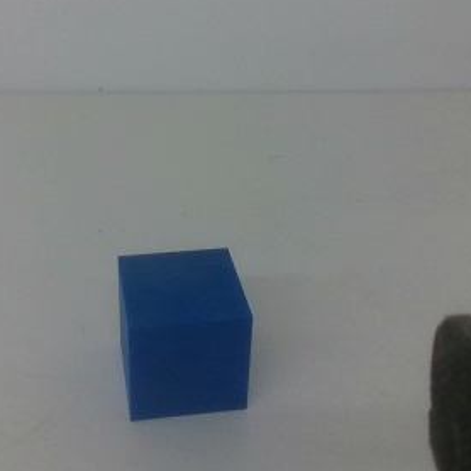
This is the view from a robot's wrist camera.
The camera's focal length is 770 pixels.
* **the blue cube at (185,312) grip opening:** 2 inches
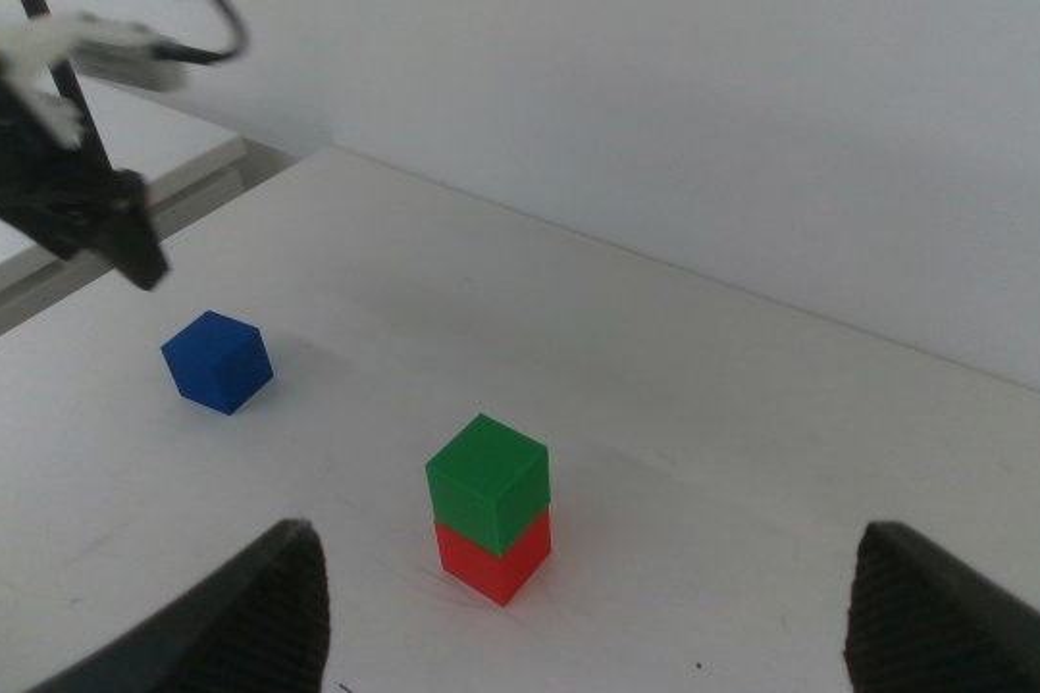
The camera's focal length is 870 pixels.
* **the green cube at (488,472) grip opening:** 3 inches
